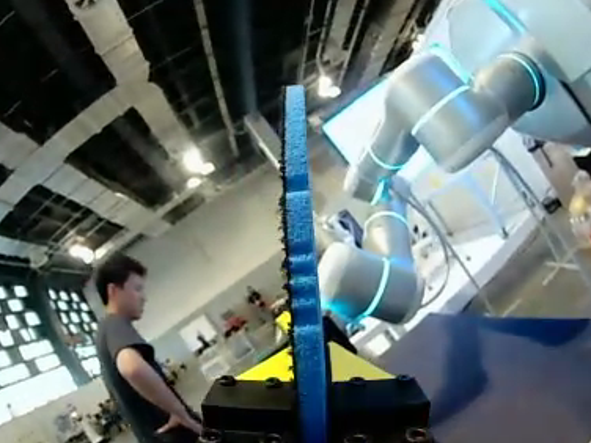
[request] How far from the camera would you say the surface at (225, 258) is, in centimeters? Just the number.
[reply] 741.1
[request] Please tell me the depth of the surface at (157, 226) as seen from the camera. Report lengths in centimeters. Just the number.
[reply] 754.9
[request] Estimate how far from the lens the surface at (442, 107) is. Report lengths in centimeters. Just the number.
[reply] 42.1
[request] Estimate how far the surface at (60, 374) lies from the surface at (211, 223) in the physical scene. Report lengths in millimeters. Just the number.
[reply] 5506
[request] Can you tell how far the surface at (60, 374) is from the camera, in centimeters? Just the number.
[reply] 592.6
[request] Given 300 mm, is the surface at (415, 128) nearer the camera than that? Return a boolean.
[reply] false
